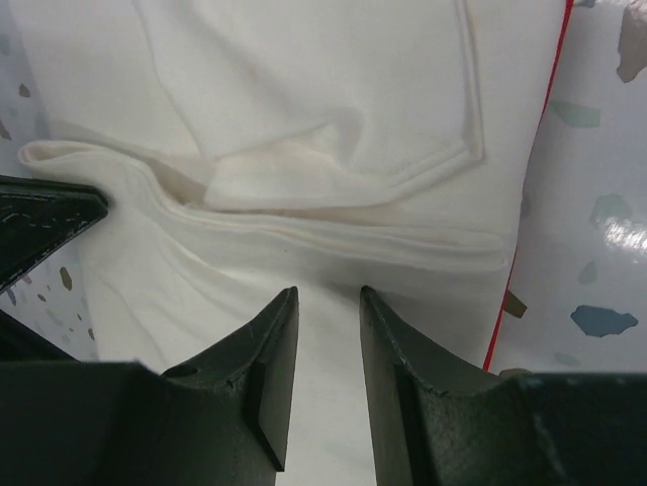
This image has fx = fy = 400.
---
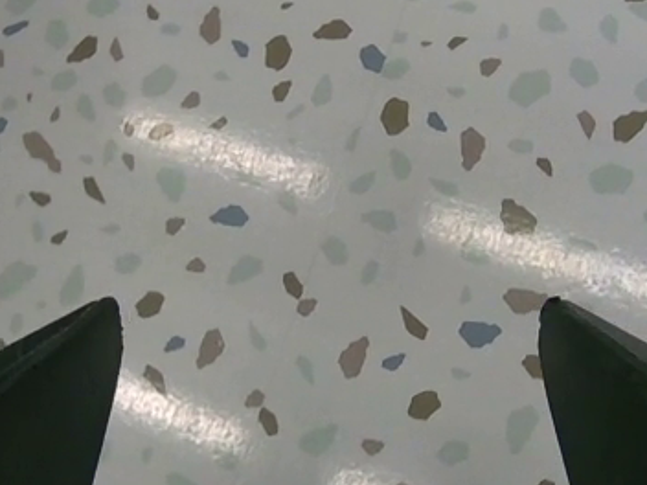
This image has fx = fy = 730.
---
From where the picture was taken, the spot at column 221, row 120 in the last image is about 37.4 cm away.
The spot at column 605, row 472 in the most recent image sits 11.4 cm from the camera.
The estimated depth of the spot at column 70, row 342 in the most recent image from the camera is 12.2 cm.
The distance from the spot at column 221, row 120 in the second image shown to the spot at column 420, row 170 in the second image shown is 10.6 cm.
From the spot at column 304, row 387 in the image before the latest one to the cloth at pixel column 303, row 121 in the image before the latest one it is 12.5 cm.
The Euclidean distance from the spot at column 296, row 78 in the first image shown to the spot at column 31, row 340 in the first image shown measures 36.2 cm.
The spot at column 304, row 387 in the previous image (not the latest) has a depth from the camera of 19.5 cm.
